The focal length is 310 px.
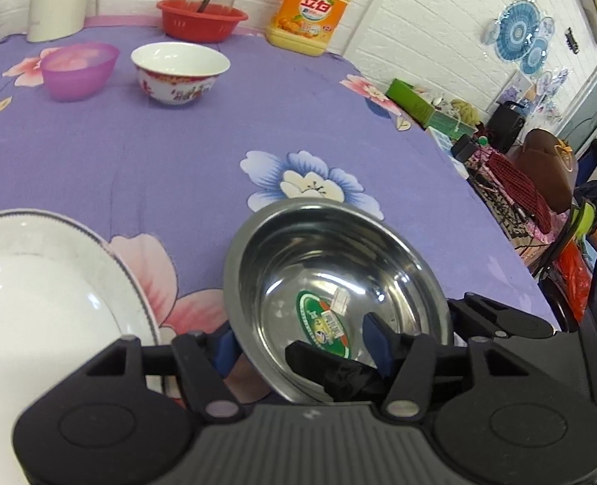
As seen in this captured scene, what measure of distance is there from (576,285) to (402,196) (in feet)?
3.295

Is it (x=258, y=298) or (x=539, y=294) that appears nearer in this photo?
(x=258, y=298)

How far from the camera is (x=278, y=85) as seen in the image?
0.426 metres

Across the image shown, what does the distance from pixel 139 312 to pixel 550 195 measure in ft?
4.927

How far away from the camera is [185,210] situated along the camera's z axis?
0.715ft

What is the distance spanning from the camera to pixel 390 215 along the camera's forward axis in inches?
12.18

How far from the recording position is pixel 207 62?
315 millimetres

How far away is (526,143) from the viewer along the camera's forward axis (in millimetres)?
1132

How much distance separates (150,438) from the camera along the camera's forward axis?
0.046 metres

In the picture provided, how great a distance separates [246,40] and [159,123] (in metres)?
0.415

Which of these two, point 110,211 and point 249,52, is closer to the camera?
point 110,211

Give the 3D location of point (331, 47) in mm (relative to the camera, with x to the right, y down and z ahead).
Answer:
(85, -540, 727)

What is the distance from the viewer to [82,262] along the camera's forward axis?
5.30 inches

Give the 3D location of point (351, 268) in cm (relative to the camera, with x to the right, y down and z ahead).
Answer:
(3.6, 1.8, 21.0)

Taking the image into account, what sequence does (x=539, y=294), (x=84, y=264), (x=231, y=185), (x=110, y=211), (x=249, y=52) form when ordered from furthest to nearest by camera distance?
(x=249, y=52) → (x=539, y=294) → (x=231, y=185) → (x=110, y=211) → (x=84, y=264)

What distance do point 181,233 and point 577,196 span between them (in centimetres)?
205.5

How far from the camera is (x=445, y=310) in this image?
179 mm

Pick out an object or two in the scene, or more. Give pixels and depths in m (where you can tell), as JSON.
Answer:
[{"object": "white dish", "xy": [36, 309]}, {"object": "pink bowl", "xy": [79, 69]}, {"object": "counter", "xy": [181, 156], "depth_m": 0.252}, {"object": "steel bowl", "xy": [338, 267], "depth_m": 0.209}, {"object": "patterned bowl", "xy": [179, 73]}]
